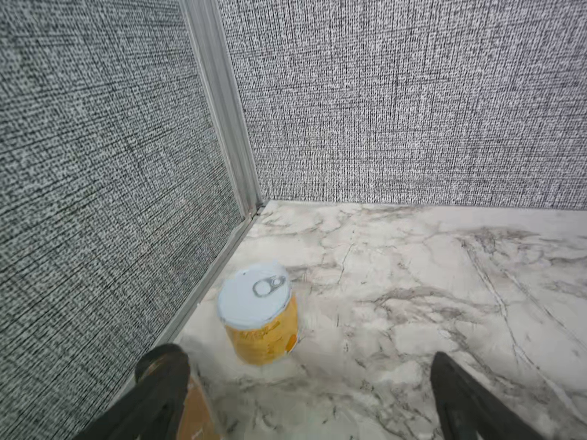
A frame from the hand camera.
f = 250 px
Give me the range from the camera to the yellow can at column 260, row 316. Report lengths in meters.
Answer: about 0.219 m
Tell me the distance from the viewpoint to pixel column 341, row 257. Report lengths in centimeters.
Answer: about 34.7 cm
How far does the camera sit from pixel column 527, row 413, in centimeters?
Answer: about 18.0 cm
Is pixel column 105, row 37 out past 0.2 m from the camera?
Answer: yes
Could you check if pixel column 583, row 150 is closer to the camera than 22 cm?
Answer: no
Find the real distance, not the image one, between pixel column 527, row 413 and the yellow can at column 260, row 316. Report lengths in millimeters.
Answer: about 223 mm
